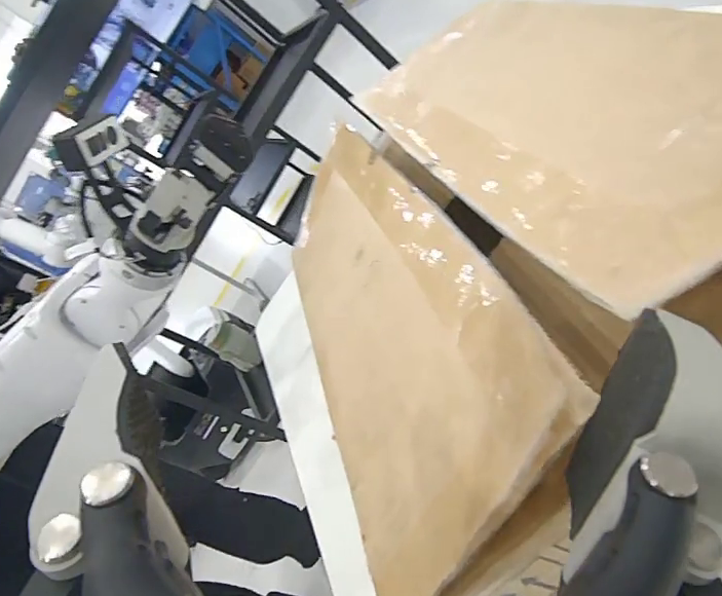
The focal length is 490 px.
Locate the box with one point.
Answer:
[629, 160]

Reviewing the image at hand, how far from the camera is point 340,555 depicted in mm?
435

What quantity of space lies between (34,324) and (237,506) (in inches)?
26.39

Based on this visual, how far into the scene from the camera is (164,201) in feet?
1.515

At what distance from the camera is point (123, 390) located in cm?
10.0

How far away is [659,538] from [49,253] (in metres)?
1.781

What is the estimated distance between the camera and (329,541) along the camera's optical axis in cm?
45.3

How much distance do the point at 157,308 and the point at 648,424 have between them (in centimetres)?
56.7

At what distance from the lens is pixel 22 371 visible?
0.546 meters

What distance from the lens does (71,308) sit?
1.765 feet

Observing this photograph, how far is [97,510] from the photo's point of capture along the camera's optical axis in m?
0.076

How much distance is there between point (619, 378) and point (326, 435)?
47.5 centimetres

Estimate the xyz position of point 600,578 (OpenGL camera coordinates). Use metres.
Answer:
(0.030, -0.037, -0.062)

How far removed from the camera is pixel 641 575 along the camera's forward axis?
0.060 metres

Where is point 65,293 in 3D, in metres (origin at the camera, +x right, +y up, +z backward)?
(-0.321, -0.001, -0.545)
